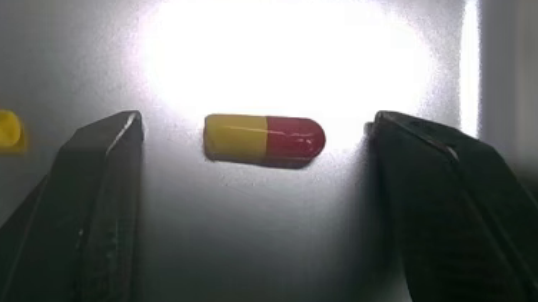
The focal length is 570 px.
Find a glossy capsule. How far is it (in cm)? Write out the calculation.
Position in the image: (279, 142)
Endpoints: (203, 137), (323, 144)
Size in the image = sqrt((323 - 203)^2 + (144 - 137)^2) = 120 px
True size ≈ 2.1 cm
Distance from the camera = focal length * true size / size in the image = 570 * 2.1 / 120 = 10.0 cm
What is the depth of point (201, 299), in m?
0.10
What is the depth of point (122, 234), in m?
0.09
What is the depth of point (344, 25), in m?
0.11
